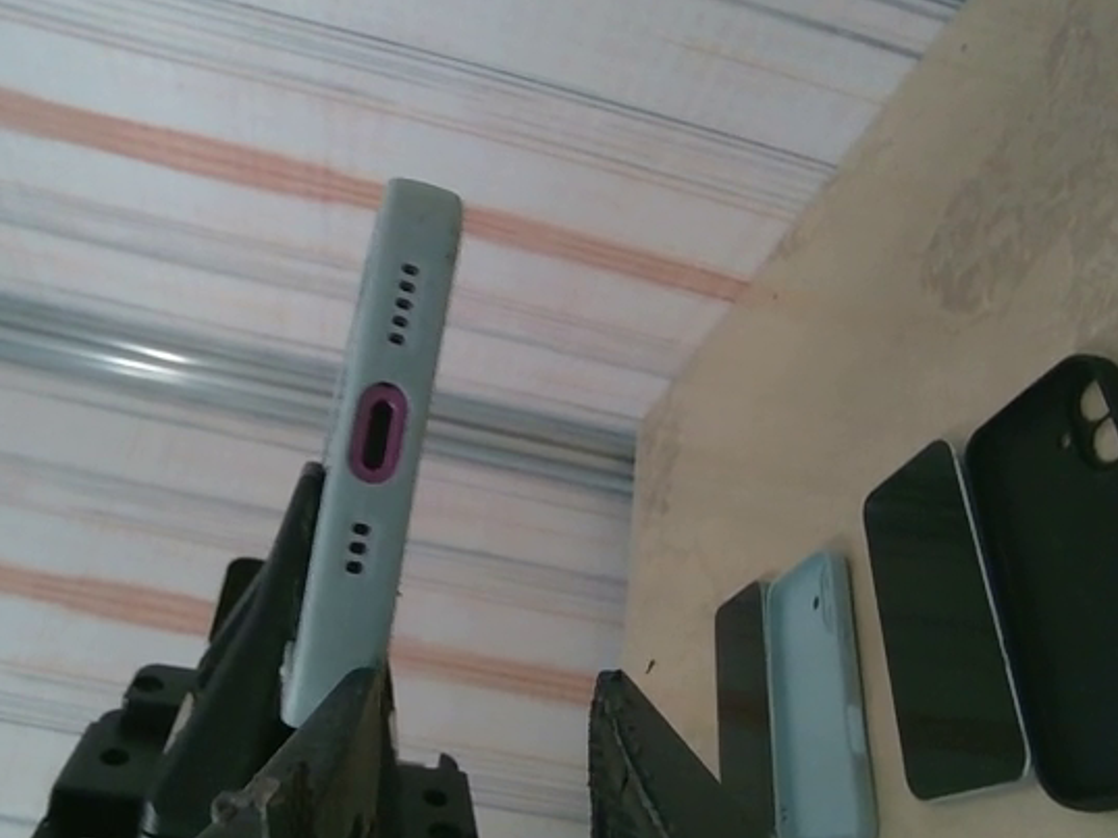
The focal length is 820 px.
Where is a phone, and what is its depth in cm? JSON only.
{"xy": [954, 699], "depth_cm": 32.8}
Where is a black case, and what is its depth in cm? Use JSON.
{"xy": [1060, 514], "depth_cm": 30.1}
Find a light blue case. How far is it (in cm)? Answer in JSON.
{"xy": [826, 814], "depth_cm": 40.0}
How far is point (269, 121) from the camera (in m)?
0.592
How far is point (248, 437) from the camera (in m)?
0.865
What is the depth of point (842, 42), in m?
0.473
